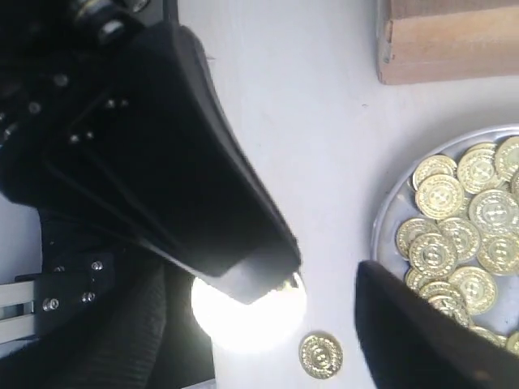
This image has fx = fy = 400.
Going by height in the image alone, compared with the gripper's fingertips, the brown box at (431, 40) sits higher.
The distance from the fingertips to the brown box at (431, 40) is 21.3 centimetres.
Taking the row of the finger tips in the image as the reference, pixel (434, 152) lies above it.
